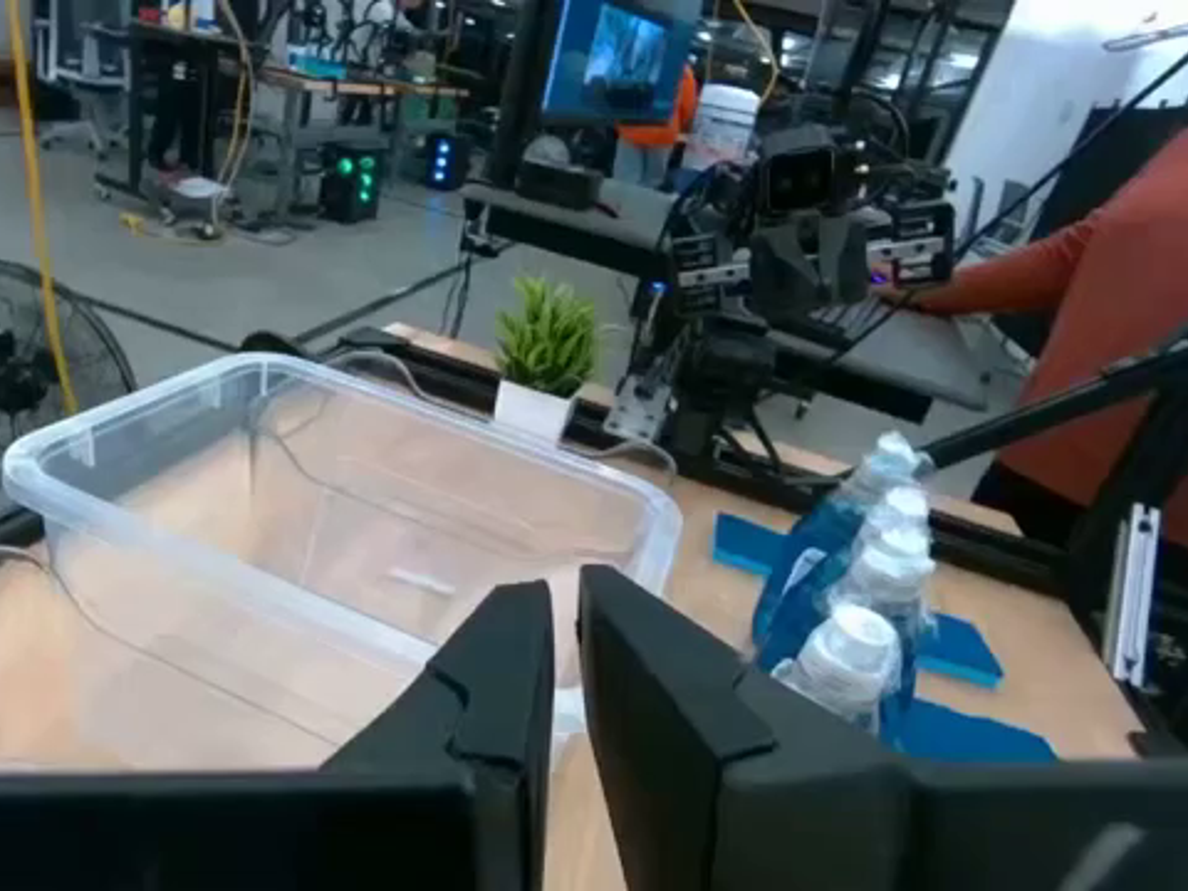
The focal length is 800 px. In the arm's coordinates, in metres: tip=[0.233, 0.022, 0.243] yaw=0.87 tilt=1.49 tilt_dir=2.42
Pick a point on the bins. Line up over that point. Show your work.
Bins: at (332, 496)
Spot straight below the gripper: below the image
Offset right in the image ≈ -0.060 m
Offset up in the image ≈ 0.341 m
Image right, in the arm's axes = (cos(yaw), sin(yaw)) = (cos(0.87), sin(0.87)) = (0.645, 0.764)
Image up, in the arm's axes = (-sin(yaw), cos(yaw)) = (-0.764, 0.645)
Move = offset right × image right + offset up × image up = -0.060 × (0.645, 0.764) + 0.341 × (-0.764, 0.645) = (-0.299, 0.174) m
Goal = tip + move = (0.233, 0.022) + (-0.299, 0.174) = (-0.066, 0.196) m
Distance to move = √((-0.299)² + 0.174²) = 0.346 m
Lined up before moving (within 0.02 m)? 0.346 ≥ 0.02, so no
